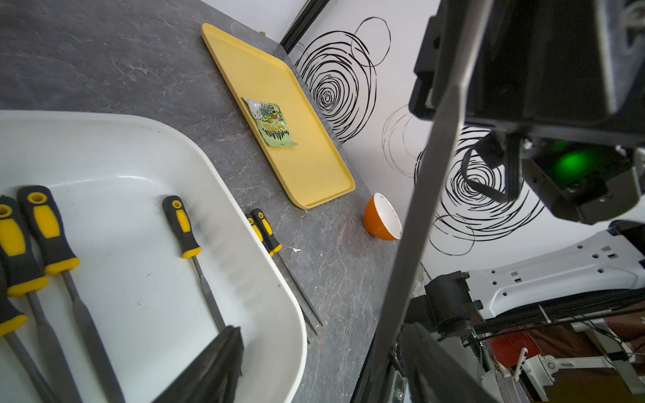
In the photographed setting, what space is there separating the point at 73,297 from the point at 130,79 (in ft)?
0.786

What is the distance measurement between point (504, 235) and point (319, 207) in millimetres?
541

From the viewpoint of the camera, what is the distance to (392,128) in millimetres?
699

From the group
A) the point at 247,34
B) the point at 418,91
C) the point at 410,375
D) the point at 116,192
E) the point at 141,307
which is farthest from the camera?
the point at 247,34

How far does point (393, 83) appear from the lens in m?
0.674

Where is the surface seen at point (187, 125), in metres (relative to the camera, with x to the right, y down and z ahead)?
(-0.180, -0.095, 0.307)

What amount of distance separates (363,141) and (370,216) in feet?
0.973

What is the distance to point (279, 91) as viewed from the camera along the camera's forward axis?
21.59 inches

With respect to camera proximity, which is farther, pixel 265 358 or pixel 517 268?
pixel 517 268

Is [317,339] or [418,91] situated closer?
[418,91]

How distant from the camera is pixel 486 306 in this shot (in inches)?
14.01

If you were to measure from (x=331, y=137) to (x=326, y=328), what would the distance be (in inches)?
19.37

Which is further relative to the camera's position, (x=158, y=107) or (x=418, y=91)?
(x=158, y=107)

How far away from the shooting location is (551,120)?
0.253ft

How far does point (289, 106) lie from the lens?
551 mm

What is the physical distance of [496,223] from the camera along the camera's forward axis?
634mm

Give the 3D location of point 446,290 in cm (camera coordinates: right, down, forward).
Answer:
(21.5, 14.5, 40.1)

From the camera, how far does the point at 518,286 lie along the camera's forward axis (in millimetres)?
346

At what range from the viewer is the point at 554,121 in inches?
3.01

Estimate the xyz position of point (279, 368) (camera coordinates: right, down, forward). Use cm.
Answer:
(-3.8, 13.8, 20.1)

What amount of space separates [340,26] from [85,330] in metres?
0.833

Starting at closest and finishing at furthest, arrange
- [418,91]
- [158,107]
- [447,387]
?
[447,387]
[418,91]
[158,107]

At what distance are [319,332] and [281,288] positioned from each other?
0.130 m
